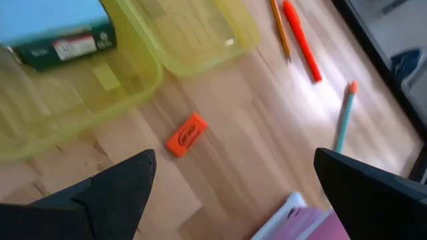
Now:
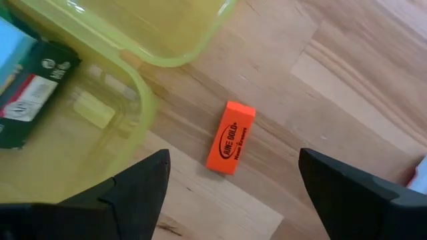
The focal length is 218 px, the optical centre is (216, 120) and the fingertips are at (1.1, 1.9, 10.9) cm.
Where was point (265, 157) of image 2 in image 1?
[203, 158]
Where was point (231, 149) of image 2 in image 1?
[186, 141]
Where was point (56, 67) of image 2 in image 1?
[104, 41]
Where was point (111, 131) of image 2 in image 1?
[110, 94]
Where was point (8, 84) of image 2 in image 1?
[76, 32]
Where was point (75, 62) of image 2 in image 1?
[114, 46]
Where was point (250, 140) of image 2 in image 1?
[198, 142]
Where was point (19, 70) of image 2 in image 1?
[88, 30]
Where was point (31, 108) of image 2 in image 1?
[71, 53]
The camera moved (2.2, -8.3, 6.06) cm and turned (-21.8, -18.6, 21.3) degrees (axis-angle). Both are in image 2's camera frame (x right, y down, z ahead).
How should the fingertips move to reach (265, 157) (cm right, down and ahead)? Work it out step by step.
Same point in image 1: (203, 158)
Lens distortion: small
With the camera's turn undone = (203, 158) rotated by (21.8, 18.6, -21.3) degrees = (274, 63)
Parallax in y = 63 − 157 = -94 px
Pixels from centre = 63 − 120 = -57 px
Depth = (focal length × move down − pixels from centre × move ahead) / parallax = (218 × (-8.3) − (-57) × 6.06) / (-94) = (-1809.4 − (-345.42)) / (-94) = -1463.98 / (-94) = 15.6 cm
Right of the camera = (x − centre x) × depth / focal length = (265 − 216) × 15.6 / 218 = 3.5 cm
Down from the camera = (y − centre y) × depth / focal length = (157 − 120) × 15.6 / 218 = 2.6 cm
Offset = (right, down, depth) − fingertips = (3.5, 2.6, 15.6) − (1.1, 1.9, 10.9) = (2.4, 0.7, 4.7) cm
Between the fingers? no
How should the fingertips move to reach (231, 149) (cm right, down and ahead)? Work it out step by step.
Same point in image 1: (186, 141)
Lens distortion: small
With the camera's turn undone = (186, 141) rotated by (21.8, 18.6, -21.3) degrees = (251, 54)
Parallax in y = 54 − 149 = -95 px
Pixels from centre = 54 − 120 = -66 px
Depth = (focal length × move down − pixels from centre × move ahead) / parallax = (218 × (-8.3) − (-66) × 6.06) / (-95) = (-1809.4 − (-399.96)) / (-95) = -1409.44 / (-95) = 14.8 cm
Right of the camera = (x − centre x) × depth / focal length = (231 − 216) × 14.8 / 218 = 1.0 cm
Down from the camera = (y − centre y) × depth / focal length = (149 − 120) × 14.8 / 218 = 2.0 cm
Offset = (right, down, depth) − fingertips = (1.0, 2.0, 14.8) − (1.1, 1.9, 10.9) = (-0.1, 0.1, 3.9) cm
Between the fingers? no
